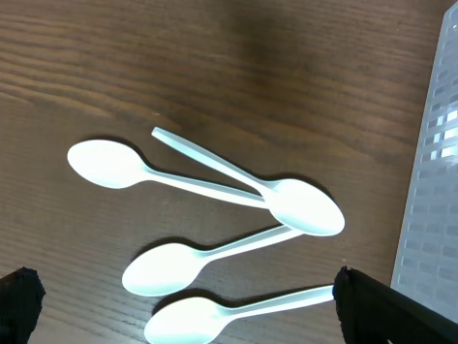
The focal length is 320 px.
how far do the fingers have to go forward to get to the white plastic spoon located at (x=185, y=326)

3.9 inches

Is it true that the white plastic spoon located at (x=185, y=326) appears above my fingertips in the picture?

no

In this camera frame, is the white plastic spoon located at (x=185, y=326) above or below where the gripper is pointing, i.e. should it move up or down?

down

